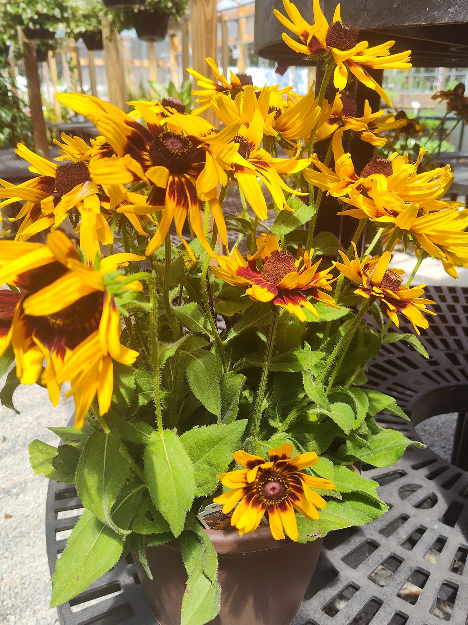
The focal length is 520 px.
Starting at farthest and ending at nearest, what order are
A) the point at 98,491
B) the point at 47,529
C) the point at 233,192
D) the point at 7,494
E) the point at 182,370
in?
the point at 233,192, the point at 7,494, the point at 47,529, the point at 182,370, the point at 98,491

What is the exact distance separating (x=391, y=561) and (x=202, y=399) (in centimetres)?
43

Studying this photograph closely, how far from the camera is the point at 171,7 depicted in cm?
278

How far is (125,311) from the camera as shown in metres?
0.36

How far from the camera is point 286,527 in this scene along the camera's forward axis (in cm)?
51

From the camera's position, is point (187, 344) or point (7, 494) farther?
point (7, 494)

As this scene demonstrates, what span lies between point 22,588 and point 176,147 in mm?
1177

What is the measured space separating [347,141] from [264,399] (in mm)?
501

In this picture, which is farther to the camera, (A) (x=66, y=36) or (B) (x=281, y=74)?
(A) (x=66, y=36)

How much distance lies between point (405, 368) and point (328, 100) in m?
0.62

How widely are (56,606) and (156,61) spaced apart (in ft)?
36.3

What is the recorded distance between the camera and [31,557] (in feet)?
4.18

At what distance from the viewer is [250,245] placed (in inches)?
26.0

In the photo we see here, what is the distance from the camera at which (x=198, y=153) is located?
422 millimetres

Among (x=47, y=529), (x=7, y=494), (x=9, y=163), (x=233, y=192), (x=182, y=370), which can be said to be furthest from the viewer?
(x=9, y=163)

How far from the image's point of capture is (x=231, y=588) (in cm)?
62

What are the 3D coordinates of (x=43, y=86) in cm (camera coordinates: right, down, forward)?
(-387, -458, 1073)

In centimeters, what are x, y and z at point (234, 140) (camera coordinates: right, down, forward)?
(0, -17, 50)

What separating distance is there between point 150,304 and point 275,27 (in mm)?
441

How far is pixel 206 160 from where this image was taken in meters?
0.40

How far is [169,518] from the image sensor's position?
47 centimetres

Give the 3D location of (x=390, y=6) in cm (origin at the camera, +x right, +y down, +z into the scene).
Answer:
(14, -28, 48)

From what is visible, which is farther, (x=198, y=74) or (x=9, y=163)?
(x=9, y=163)
